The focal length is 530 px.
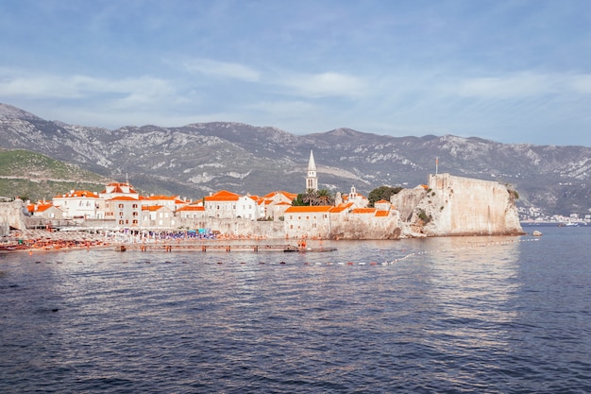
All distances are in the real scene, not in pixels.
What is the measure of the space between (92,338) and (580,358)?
73.0 ft

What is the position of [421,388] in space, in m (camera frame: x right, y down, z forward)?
(4.55, 6.91, 19.05)

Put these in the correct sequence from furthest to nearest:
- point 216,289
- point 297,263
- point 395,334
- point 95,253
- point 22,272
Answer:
point 95,253 → point 297,263 → point 22,272 → point 216,289 → point 395,334

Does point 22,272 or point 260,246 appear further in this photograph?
point 260,246

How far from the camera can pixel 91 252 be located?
74250mm

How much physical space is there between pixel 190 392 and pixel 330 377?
5310mm

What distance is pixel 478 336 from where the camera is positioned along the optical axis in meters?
26.0

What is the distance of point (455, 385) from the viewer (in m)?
19.3

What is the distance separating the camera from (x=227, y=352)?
23.4 meters

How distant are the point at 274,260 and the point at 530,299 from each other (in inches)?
1288

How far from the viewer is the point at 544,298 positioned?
120ft

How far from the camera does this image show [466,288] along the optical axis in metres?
40.3

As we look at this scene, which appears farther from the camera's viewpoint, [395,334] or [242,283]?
[242,283]

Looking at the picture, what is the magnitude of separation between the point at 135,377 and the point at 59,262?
45266mm

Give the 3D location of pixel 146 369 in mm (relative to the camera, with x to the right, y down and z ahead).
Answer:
(-5927, 6887, 21047)

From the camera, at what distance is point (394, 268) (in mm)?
53000

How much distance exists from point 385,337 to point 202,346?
8825 mm

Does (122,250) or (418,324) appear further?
(122,250)

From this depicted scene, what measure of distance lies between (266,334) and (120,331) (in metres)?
7.51

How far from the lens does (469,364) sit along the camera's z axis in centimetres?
2181

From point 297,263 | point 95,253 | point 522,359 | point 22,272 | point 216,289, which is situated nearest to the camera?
point 522,359

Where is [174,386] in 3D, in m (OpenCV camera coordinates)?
(-4.41, 6.89, 19.17)

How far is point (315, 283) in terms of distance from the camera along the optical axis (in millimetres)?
42750
